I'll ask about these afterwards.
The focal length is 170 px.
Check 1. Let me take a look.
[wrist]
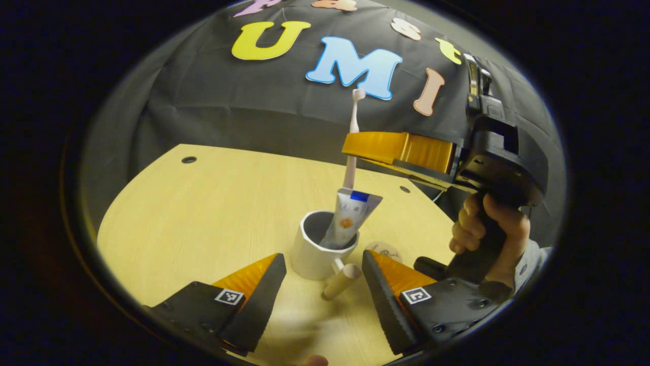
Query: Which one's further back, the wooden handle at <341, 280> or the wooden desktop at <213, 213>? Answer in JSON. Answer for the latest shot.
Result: {"answer": "wooden desktop"}
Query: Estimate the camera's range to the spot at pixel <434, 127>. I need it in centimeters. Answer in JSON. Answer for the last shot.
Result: {"answer_cm": 63.1}
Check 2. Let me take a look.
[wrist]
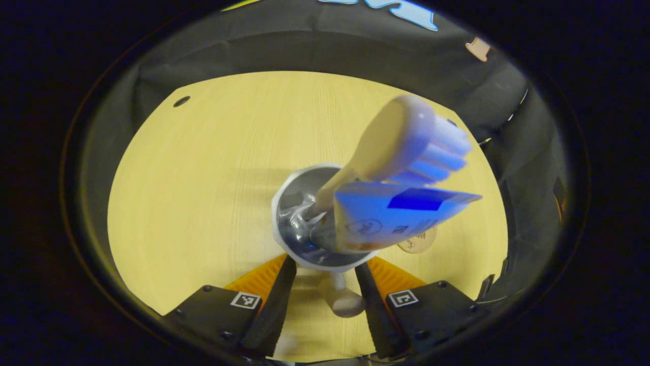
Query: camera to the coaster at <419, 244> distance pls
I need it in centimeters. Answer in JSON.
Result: {"answer_cm": 22.0}
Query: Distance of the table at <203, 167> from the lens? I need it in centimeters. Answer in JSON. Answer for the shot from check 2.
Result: {"answer_cm": 21.4}
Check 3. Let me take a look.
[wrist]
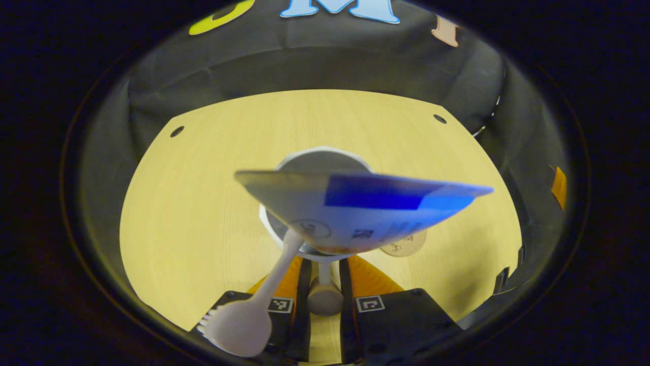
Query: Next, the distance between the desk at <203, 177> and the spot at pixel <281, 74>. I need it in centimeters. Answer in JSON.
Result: {"answer_cm": 47.8}
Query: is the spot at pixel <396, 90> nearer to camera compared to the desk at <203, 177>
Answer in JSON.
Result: {"answer": false}
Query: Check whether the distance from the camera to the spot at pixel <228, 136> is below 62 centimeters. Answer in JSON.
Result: {"answer": true}
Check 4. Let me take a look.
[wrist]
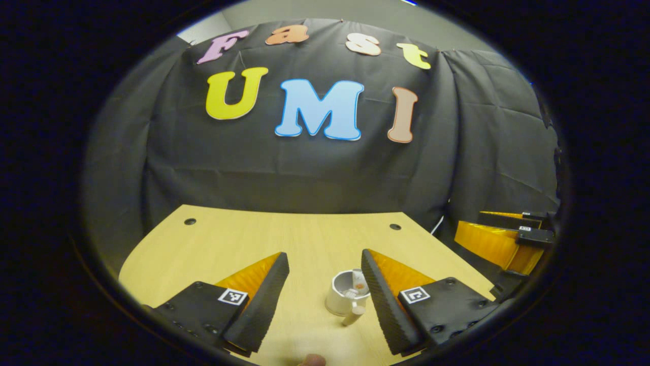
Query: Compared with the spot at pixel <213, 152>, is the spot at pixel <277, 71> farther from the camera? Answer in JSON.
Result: {"answer": false}
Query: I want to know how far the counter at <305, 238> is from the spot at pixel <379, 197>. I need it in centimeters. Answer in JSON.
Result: {"answer_cm": 46.6}
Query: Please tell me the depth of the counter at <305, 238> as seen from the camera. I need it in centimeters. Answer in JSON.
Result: {"answer_cm": 57.5}
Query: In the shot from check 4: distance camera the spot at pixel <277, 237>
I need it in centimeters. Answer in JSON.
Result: {"answer_cm": 55.8}
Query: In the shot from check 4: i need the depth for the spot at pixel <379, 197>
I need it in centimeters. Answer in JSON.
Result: {"answer_cm": 81.6}
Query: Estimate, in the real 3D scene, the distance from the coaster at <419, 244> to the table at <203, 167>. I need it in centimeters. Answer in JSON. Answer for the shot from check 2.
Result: {"answer_cm": 38.6}
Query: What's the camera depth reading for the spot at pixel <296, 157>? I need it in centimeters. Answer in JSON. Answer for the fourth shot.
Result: {"answer_cm": 71.2}
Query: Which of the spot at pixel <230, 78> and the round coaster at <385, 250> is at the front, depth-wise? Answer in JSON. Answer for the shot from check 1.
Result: {"answer": "round coaster at <385, 250>"}
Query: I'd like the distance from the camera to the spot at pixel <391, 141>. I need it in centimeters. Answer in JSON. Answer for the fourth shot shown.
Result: {"answer_cm": 69.0}
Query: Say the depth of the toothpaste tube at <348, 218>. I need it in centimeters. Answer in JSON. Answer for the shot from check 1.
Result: {"answer_cm": 17.2}
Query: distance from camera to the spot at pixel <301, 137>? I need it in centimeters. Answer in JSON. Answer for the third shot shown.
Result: {"answer_cm": 32.7}
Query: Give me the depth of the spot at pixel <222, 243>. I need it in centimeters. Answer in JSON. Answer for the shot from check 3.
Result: {"answer_cm": 20.2}
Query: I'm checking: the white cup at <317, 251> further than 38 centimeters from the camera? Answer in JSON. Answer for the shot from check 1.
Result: {"answer": false}
